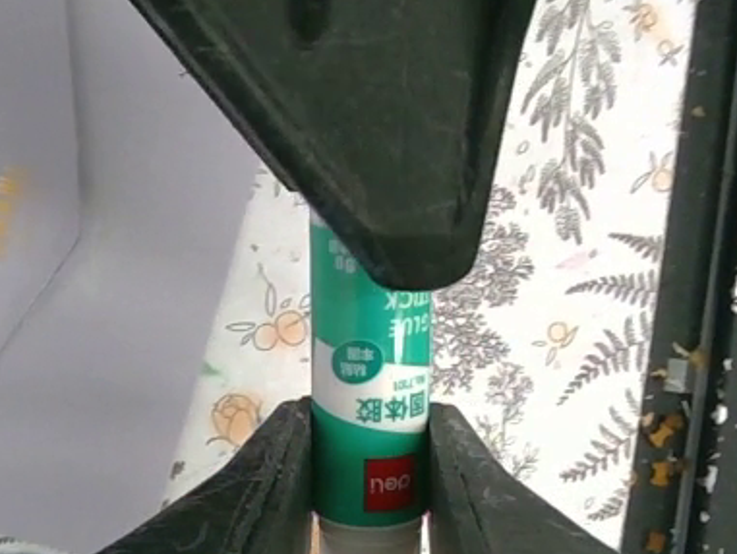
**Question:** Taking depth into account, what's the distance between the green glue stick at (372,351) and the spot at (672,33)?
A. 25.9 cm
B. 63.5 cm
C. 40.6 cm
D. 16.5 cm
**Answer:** A

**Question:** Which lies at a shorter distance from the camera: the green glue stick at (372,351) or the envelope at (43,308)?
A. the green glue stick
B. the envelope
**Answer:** A

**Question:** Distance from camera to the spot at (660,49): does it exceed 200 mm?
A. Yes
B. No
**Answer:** A

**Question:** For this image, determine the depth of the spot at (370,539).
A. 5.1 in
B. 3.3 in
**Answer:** A

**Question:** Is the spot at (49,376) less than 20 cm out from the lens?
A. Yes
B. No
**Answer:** B

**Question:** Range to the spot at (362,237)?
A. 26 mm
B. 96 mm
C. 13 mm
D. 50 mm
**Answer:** B

